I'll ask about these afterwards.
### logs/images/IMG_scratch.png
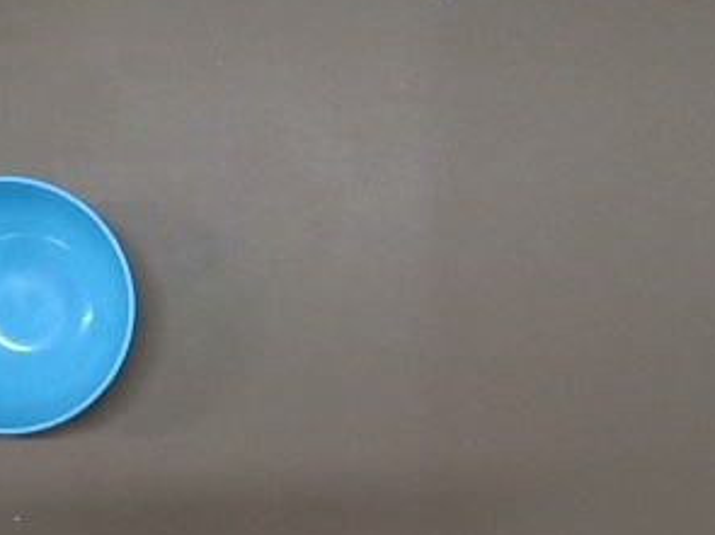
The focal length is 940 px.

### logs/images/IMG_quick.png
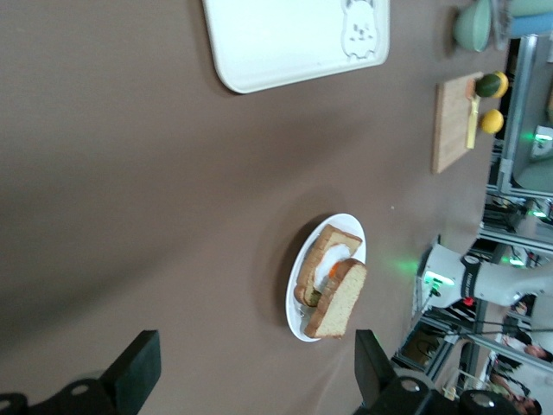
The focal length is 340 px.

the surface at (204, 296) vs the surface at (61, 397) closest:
surface at (61, 397)
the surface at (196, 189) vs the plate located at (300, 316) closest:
surface at (196, 189)
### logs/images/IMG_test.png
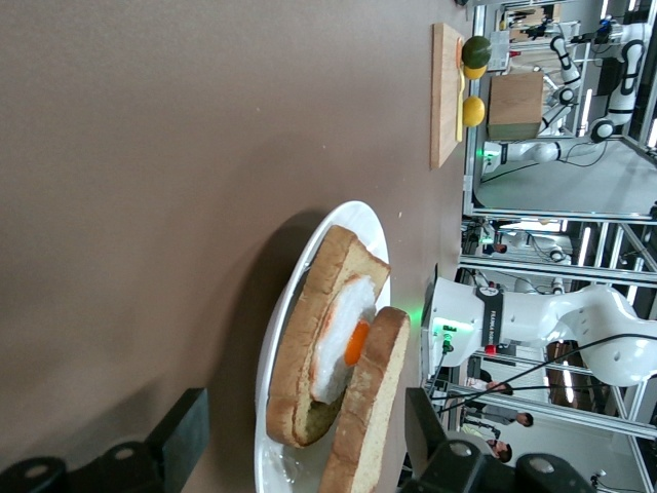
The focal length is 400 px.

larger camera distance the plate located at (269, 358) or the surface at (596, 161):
surface at (596, 161)
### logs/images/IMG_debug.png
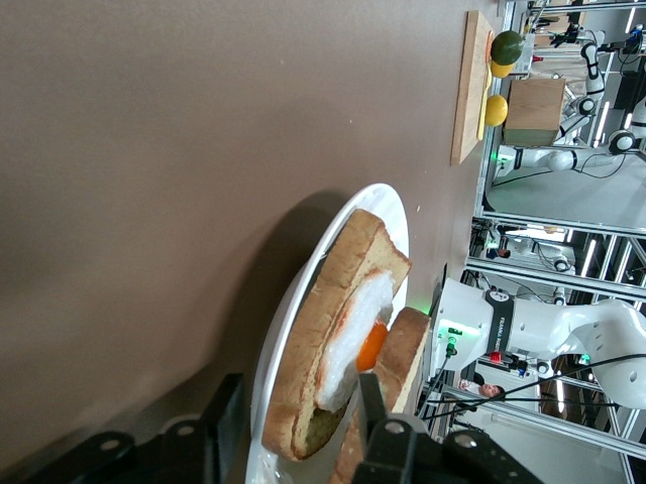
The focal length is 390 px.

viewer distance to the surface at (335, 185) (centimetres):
25
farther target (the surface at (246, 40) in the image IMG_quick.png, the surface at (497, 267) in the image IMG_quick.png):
surface at (497, 267) in the image IMG_quick.png
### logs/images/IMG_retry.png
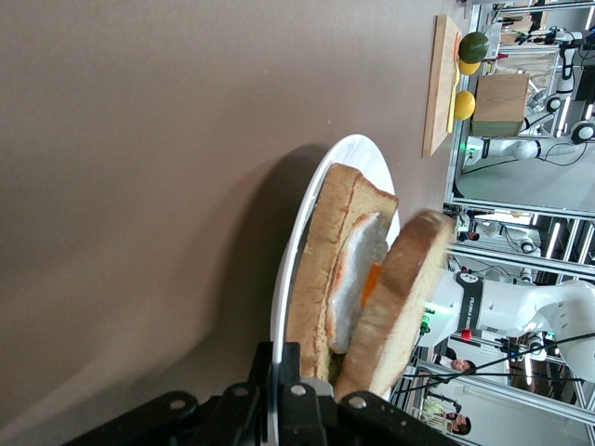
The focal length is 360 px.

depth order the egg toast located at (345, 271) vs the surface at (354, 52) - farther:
surface at (354, 52)
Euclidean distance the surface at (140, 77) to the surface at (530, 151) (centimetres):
265
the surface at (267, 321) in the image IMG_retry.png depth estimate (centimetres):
22
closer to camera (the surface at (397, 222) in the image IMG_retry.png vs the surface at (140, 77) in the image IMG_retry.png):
surface at (140, 77) in the image IMG_retry.png
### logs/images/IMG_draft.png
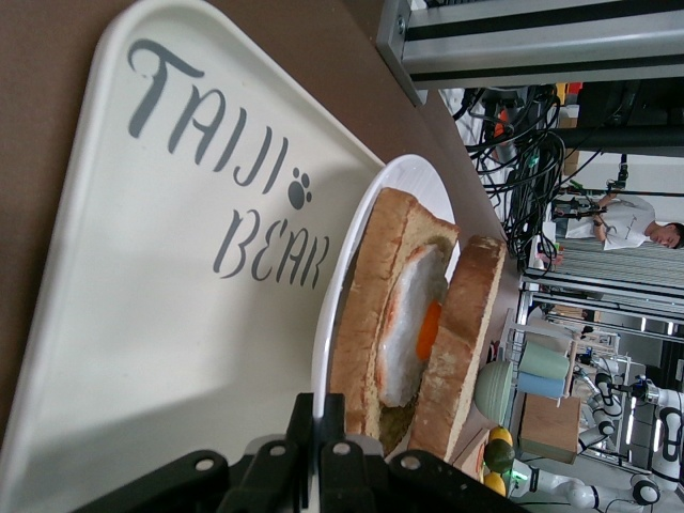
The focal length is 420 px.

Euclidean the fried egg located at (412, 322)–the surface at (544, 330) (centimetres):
98
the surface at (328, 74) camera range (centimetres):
21
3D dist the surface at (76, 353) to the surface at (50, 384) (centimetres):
1
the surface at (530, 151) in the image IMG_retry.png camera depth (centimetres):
226
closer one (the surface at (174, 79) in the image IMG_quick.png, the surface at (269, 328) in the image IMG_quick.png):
surface at (174, 79) in the image IMG_quick.png
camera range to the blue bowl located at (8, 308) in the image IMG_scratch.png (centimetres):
51
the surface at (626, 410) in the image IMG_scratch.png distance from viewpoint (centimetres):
57
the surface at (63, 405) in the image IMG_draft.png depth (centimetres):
12
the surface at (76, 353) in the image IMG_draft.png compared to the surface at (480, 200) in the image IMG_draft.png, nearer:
surface at (76, 353) in the image IMG_draft.png
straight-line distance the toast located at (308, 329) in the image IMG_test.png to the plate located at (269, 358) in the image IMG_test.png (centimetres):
6
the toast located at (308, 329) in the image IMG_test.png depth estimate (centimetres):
23
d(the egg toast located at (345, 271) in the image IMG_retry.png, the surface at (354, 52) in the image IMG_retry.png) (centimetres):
18
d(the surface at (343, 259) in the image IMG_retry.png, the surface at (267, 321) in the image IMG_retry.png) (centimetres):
6
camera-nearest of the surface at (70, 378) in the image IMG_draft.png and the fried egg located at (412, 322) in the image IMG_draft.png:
surface at (70, 378) in the image IMG_draft.png
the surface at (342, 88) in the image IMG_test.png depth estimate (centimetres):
32
